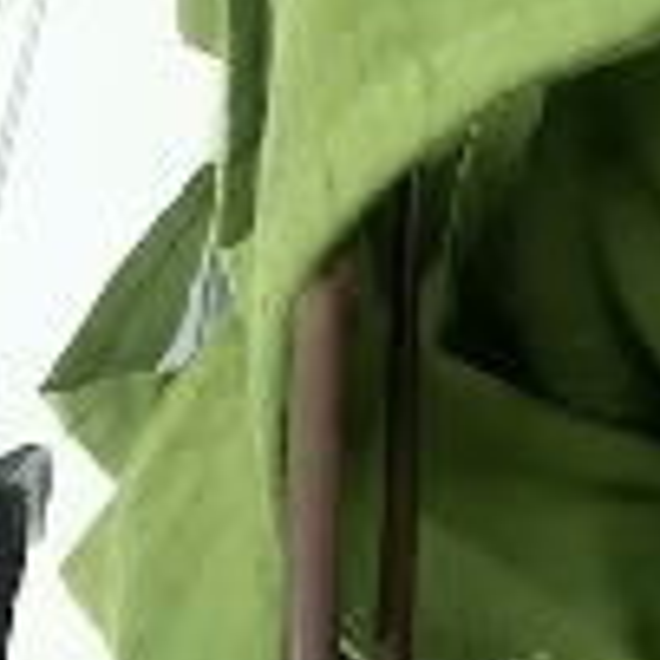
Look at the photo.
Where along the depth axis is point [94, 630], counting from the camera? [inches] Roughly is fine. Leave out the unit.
16
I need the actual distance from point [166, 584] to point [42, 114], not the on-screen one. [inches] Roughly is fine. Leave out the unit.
9
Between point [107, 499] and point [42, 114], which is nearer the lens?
point [107, 499]
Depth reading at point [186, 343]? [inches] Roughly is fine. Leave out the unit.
18
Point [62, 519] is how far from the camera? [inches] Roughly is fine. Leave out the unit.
17
